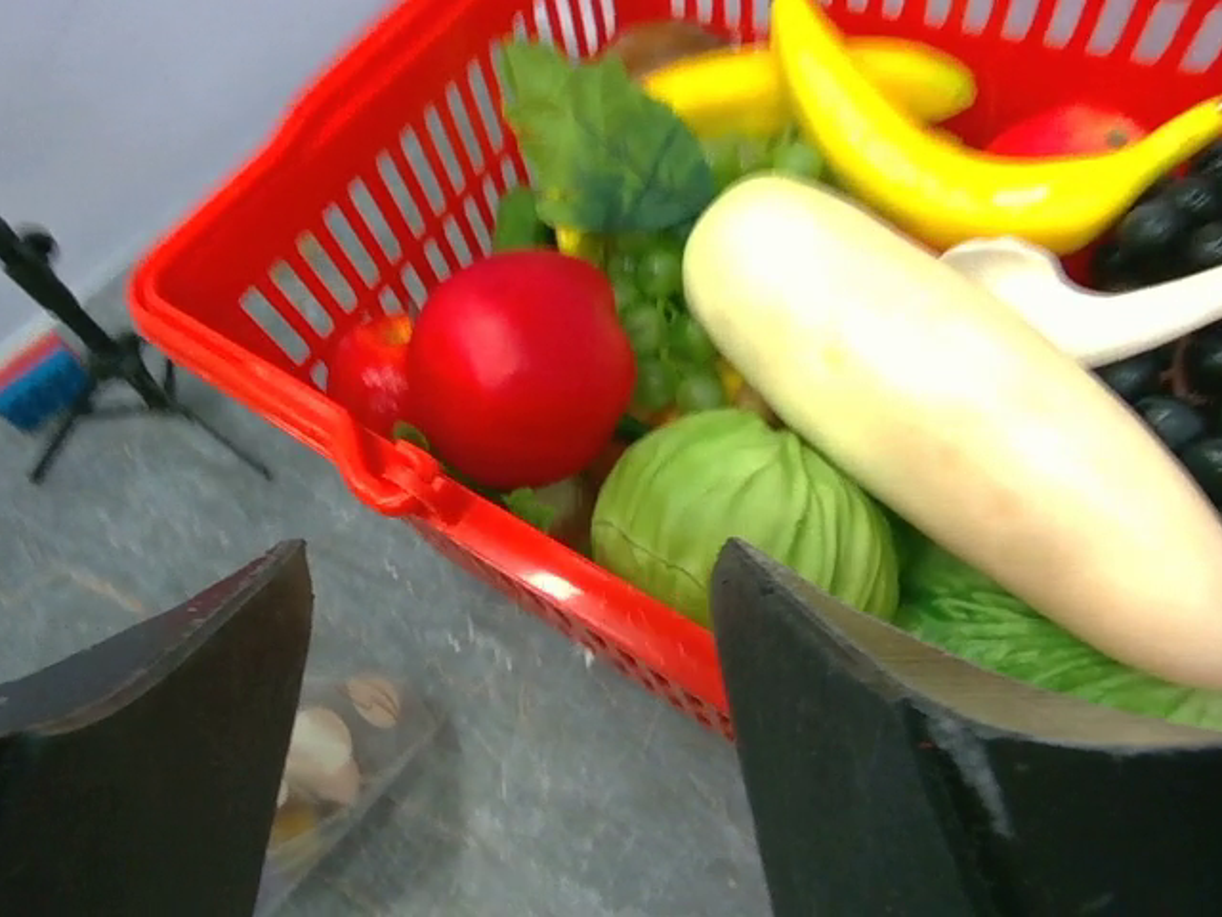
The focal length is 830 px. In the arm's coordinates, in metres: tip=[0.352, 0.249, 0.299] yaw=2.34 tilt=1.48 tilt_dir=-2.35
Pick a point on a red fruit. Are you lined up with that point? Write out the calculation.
Red fruit: pixel (520, 363)
Spot straight below the gripper: (642, 831)
Error right in the image ≈ -0.011 m
Error up in the image ≈ 0.100 m
Image right, in the arm's axes = (cos(yaw), sin(yaw)) = (cos(2.34), sin(2.34)) = (-0.696, 0.718)
Image up, in the arm's axes = (-sin(yaw), cos(yaw)) = (-0.718, -0.696)
Move = error right * image right + error up * image up = -0.011 * (-0.696, 0.718) + 0.100 * (-0.718, -0.696) = (-0.064, -0.077) m
New position = tip + move = (0.352, 0.249) + (-0.064, -0.077) = (0.288, 0.172) m
Distance to move = sqrt((-0.064)^2 + (-0.077)^2) = 0.100 m
Lined up (within 0.02 m)? 0.100 >= 0.02, so no
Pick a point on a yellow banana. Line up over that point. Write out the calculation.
Yellow banana: pixel (953, 191)
Spot straight below the gripper: (642, 831)
Error right in the image ≈ 0.139 m
Error up in the image ≈ 0.168 m
Image right, in the arm's axes = (cos(yaw), sin(yaw)) = (cos(2.34), sin(2.34)) = (-0.696, 0.718)
Image up, in the arm's axes = (-sin(yaw), cos(yaw)) = (-0.718, -0.696)
Move = error right * image right + error up * image up = 0.139 * (-0.696, 0.718) + 0.168 * (-0.718, -0.696) = (-0.217, -0.017) m
New position = tip + move = (0.352, 0.249) + (-0.217, -0.017) = (0.135, 0.232) m
Distance to move = sqrt((-0.217)^2 + (-0.017)^2) = 0.218 m
Lined up already (within 0.02 m)? 0.218 >= 0.02, so no
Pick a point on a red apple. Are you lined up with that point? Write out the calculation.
Red apple: pixel (1077, 128)
Spot straight below the gripper: (642, 831)
Error right in the image ≈ 0.194 m
Error up in the image ≈ 0.202 m
Image right, in the arm's axes = (cos(yaw), sin(yaw)) = (cos(2.34), sin(2.34)) = (-0.696, 0.718)
Image up, in the arm's axes = (-sin(yaw), cos(yaw)) = (-0.718, -0.696)
Move = error right * image right + error up * image up = 0.194 * (-0.696, 0.718) + 0.202 * (-0.718, -0.696) = (-0.280, -0.001) m
New position = tip + move = (0.352, 0.249) + (-0.280, -0.001) = (0.072, 0.248) m
Distance to move = sqrt((-0.280)^2 + (-0.001)^2) = 0.280 m
Lined up (within 0.02 m)? 0.280 >= 0.02, so no
